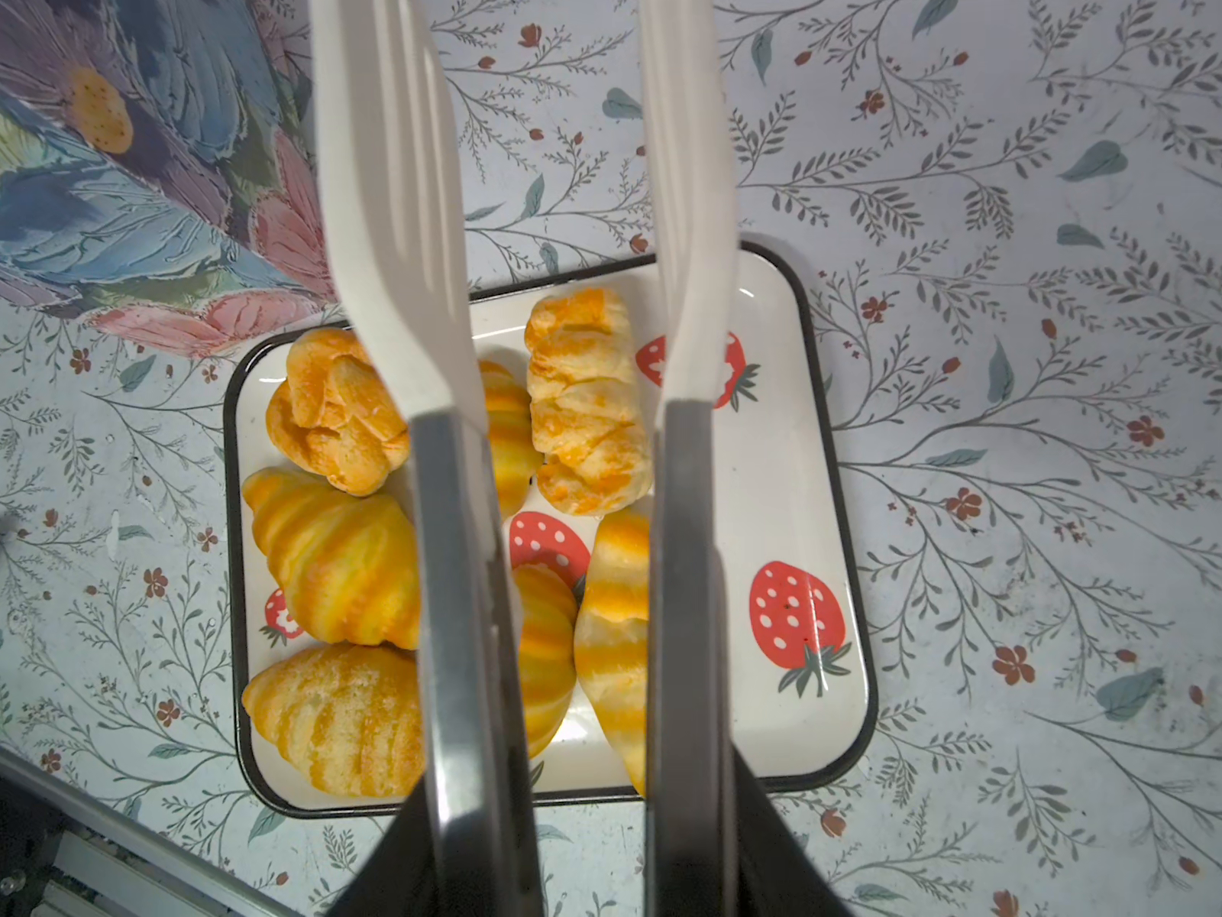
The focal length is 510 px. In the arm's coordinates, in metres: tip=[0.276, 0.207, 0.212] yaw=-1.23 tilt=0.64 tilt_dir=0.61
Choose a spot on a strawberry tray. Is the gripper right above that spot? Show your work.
Strawberry tray: at (783, 475)
Where the gripper would land: (647, 609)
Offset right in the picture ≈ 0.071 m
Offset up in the picture ≈ 0.063 m
Picture right, in the arm's axes = (cos(yaw), sin(yaw)) = (cos(-1.23), sin(-1.23)) = (0.334, -0.942)
Picture up, in the arm's axes = (-sin(yaw), cos(yaw)) = (0.942, 0.334)
Move = offset right × picture right + offset up × picture up = 0.071 × (0.334, -0.942) + 0.063 × (0.942, 0.334) = (0.083, -0.046) m
Target = tip + move = (0.276, 0.207) + (0.083, -0.046) = (0.359, 0.161) m
Distance to move = √(0.083² + (-0.046)²) = 0.095 m
Lined up (within 0.02 m)? 0.095 ≥ 0.02, so no
